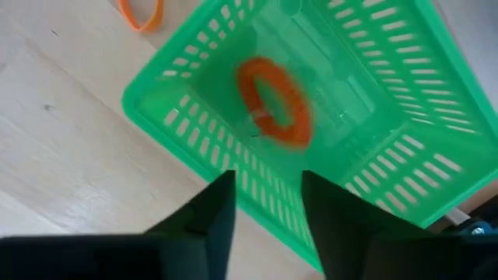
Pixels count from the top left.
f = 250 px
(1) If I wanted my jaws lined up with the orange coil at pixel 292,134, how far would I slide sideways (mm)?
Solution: 19 mm right
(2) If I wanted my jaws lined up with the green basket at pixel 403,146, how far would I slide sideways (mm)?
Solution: 91 mm right
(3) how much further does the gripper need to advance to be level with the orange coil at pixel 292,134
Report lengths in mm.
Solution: 62 mm
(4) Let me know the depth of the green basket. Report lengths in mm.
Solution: 164 mm
